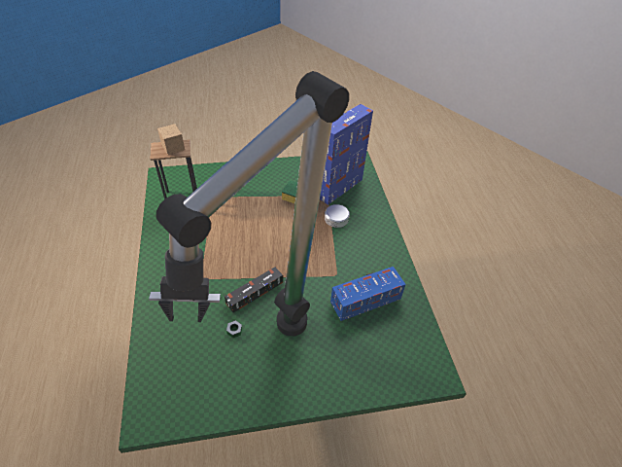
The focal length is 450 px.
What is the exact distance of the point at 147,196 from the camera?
163.4 centimetres

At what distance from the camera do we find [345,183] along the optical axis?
64.76 inches

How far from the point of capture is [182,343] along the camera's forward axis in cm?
124.8

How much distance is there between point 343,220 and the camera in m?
1.541

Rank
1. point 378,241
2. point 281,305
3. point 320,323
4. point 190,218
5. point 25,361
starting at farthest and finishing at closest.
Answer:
point 25,361 → point 378,241 → point 320,323 → point 281,305 → point 190,218

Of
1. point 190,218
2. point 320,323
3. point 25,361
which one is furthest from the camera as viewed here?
point 25,361

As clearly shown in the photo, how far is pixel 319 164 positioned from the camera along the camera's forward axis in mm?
888

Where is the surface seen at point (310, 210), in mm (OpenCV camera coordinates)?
(-1, -49, 968)

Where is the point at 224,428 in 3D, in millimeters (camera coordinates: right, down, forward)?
(-210, 475, 1102)

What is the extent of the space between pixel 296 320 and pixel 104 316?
141.7 centimetres

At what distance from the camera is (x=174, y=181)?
5.548ft

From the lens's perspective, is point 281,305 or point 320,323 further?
point 320,323

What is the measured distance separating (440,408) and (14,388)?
1869 mm

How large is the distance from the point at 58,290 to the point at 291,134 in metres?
2.038

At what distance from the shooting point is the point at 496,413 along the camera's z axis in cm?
198.1

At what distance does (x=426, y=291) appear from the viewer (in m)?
2.403

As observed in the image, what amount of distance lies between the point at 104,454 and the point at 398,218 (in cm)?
192.7

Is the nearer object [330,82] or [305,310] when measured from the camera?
[330,82]

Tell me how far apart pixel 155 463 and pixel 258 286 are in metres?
0.998

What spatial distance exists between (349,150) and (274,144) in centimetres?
78.4

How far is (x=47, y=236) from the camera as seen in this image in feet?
8.398

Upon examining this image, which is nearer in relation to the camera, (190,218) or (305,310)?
(190,218)

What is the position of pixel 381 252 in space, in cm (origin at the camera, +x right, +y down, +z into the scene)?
(23.3, 6.3, 149.5)
